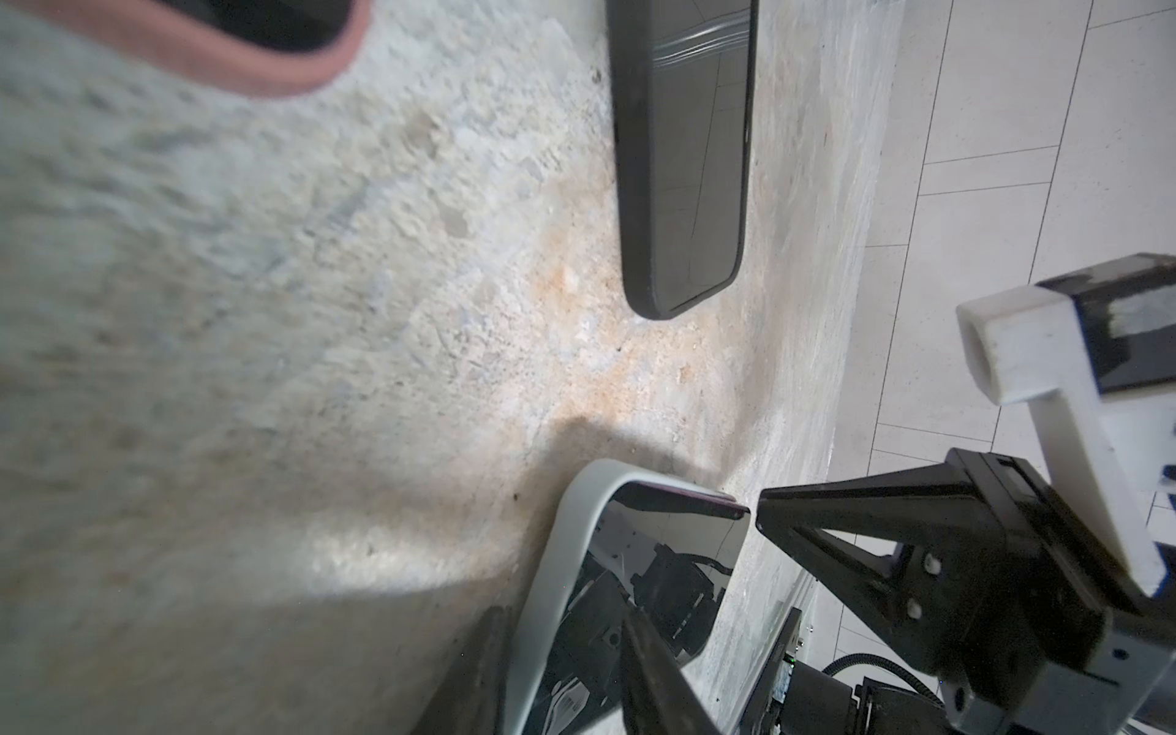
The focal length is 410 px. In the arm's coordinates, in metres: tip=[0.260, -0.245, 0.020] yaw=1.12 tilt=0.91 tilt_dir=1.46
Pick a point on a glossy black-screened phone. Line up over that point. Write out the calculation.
Glossy black-screened phone: at (668, 541)
Going straight down, the gripper lands at: (556, 625)
Offset right in the picture ~ 0.049 m
Offset up in the picture ~ -0.001 m
Picture right, in the arm's axes = (cos(yaw), sin(yaw)) = (cos(1.12), sin(1.12)) = (0.436, 0.900)
Picture up, in the arm's axes = (-sin(yaw), cos(yaw)) = (-0.900, 0.436)
Move = offset right * picture right + offset up * picture up = 0.049 * (0.436, 0.900) + (-0.001) * (-0.900, 0.436) = (0.022, 0.044) m
Goal = tip + move = (0.260, -0.245) + (0.022, 0.044) = (0.282, -0.201) m
Distance to move = sqrt(0.022**2 + 0.044**2) = 0.049 m
Lined up before moving (within 0.02 m)? 0.049 >= 0.02, so no
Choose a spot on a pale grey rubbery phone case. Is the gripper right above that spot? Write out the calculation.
Pale grey rubbery phone case: at (559, 559)
Going straight down, the gripper lands at: (556, 625)
Offset right in the picture ~ 0.005 m
Offset up in the picture ~ 0.012 m
Picture right, in the arm's axes = (cos(yaw), sin(yaw)) = (cos(1.12), sin(1.12)) = (0.436, 0.900)
Picture up, in the arm's axes = (-sin(yaw), cos(yaw)) = (-0.900, 0.436)
Move = offset right * picture right + offset up * picture up = 0.005 * (0.436, 0.900) + 0.012 * (-0.900, 0.436) = (-0.009, 0.010) m
Goal = tip + move = (0.260, -0.245) + (-0.009, 0.010) = (0.251, -0.235) m
Distance to move = sqrt((-0.009)**2 + 0.010**2) = 0.013 m
Lined up (within 0.02 m)? 0.013 < 0.02, so yes
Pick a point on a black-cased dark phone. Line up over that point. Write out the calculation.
Black-cased dark phone: at (683, 160)
Going straight down, the gripper lands at: (556, 625)
Offset right in the picture ~ 0.055 m
Offset up in the picture ~ 0.106 m
Picture right, in the arm's axes = (cos(yaw), sin(yaw)) = (cos(1.12), sin(1.12)) = (0.436, 0.900)
Picture up, in the arm's axes = (-sin(yaw), cos(yaw)) = (-0.900, 0.436)
Move = offset right * picture right + offset up * picture up = 0.055 * (0.436, 0.900) + 0.106 * (-0.900, 0.436) = (-0.071, 0.096) m
Goal = tip + move = (0.260, -0.245) + (-0.071, 0.096) = (0.189, -0.149) m
Distance to move = sqrt((-0.071)**2 + 0.096**2) = 0.119 m
Lined up before moving (within 0.02 m)? 0.119 >= 0.02, so no
